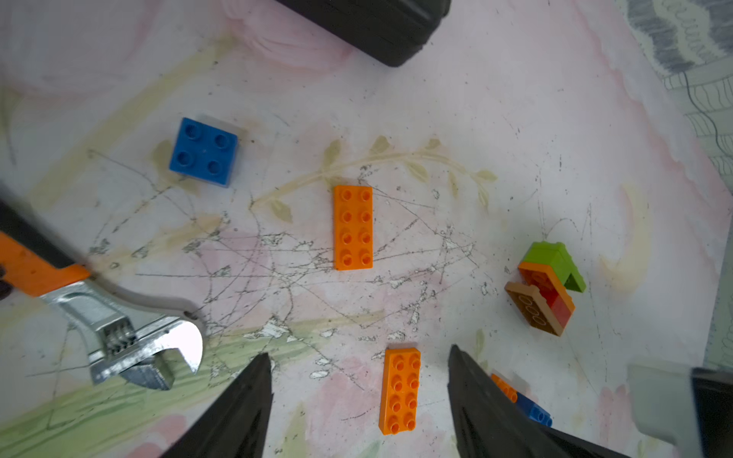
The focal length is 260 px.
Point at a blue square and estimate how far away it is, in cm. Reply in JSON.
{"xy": [205, 150], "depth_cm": 15.9}
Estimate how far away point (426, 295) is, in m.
0.245
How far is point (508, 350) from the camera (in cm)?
28.6
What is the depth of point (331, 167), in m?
0.210
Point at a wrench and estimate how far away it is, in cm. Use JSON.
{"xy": [119, 328], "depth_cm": 14.9}
